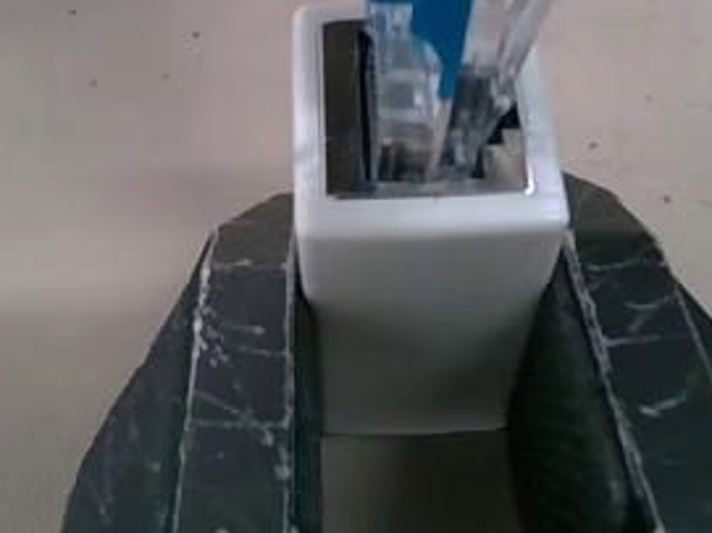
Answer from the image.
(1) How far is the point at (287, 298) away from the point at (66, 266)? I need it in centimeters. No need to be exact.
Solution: Roughly 3 centimeters.
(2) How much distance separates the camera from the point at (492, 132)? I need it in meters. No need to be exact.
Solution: Roughly 0.08 meters.
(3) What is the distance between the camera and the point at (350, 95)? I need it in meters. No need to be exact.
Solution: Roughly 0.08 meters.
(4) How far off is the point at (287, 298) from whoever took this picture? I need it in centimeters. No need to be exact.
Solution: Roughly 8 centimeters.
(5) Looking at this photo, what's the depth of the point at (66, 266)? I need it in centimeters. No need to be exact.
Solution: Roughly 10 centimeters.
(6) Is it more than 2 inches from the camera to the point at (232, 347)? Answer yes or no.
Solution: Yes.
